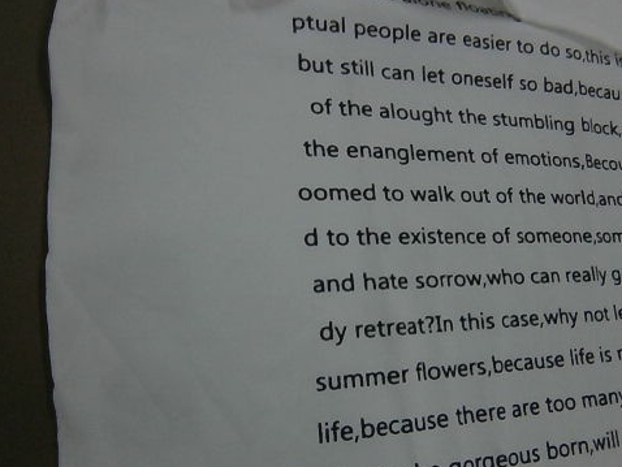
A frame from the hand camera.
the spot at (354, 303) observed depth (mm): 268
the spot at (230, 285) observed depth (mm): 254
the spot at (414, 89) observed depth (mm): 303
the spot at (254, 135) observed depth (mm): 272
